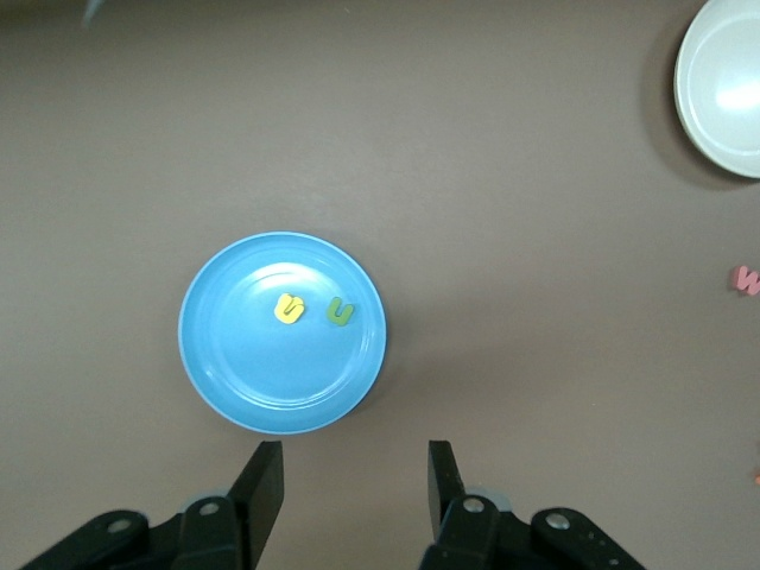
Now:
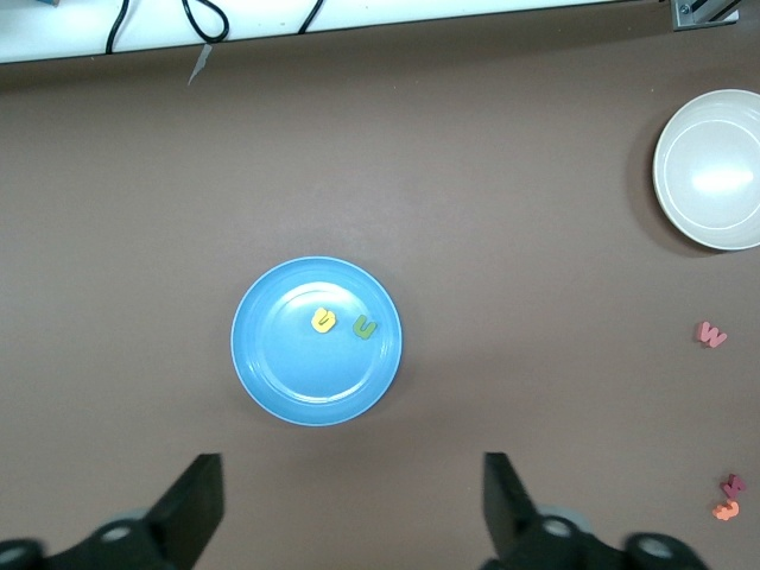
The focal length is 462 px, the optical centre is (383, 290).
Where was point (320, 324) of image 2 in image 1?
[285, 314]
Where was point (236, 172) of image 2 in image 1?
[162, 137]
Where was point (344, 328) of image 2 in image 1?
[316, 315]
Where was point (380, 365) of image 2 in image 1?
[363, 354]
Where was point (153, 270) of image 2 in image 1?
[76, 267]
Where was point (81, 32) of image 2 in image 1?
out of view
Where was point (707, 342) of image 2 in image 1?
[745, 290]
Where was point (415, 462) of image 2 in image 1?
[414, 460]
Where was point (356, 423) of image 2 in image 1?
[342, 423]
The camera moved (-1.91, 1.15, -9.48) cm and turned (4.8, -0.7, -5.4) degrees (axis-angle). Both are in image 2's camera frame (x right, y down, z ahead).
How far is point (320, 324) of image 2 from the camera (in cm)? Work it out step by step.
Match in image 1: (285, 314)
Lens distortion: small
Without the rotation = (285, 314) rotated by (-4.8, 0.7, 5.4) degrees = (287, 344)
Shift in x = 287 - 320 = -33 px
Pixels from centre = 287 - 383 = -96 px
Depth = (focal length · move right - pixels from centre · move ahead) / shift = (462 · (-1.91) - (-96) · (-9.48)) / (-33) = (-882.42 - 910.08) / (-33) = -1792.5 / (-33) = 54.3 cm
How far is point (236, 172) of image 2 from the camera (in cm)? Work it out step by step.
Match in image 1: (162, 137)
Lens distortion: small
Without the rotation = (162, 137) rotated by (-4.8, 0.7, 5.4) degrees = (187, 161)
Shift in x = 187 - 236 = -49 px
Pixels from centre = 187 - 383 = -196 px
Depth = (focal length · move right - pixels from centre · move ahead) / shift = (462 · (-1.91) - (-196) · (-9.48)) / (-49) = (-882.42 - 1858.08) / (-49) = -2740.5 / (-49) = 55.9 cm
